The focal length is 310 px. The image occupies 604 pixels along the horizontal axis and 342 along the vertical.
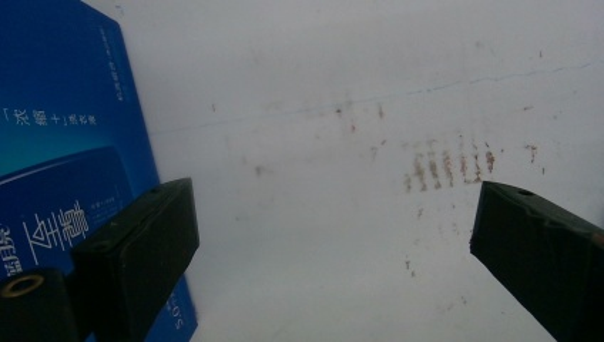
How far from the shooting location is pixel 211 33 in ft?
0.739

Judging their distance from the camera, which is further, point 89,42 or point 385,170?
point 385,170

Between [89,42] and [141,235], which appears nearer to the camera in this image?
[141,235]

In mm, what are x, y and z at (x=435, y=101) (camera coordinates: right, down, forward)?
(101, -53, 234)

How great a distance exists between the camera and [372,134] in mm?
238

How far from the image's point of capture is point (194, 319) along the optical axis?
0.256 metres

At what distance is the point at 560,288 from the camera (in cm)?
6.5

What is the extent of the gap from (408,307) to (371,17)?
0.234 meters

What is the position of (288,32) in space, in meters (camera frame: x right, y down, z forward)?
(-0.010, -0.102, 0.225)

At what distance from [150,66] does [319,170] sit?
0.149 m

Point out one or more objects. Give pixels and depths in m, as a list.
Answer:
- blue box (64, 143): 0.150 m

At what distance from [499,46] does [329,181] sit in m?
0.161

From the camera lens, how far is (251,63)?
22.9cm

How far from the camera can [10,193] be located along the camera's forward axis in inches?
4.68

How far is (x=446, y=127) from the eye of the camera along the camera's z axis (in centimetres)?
23.7

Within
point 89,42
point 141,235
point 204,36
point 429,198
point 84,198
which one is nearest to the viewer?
point 141,235

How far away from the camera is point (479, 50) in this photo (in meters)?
0.228

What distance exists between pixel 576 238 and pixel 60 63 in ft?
0.703
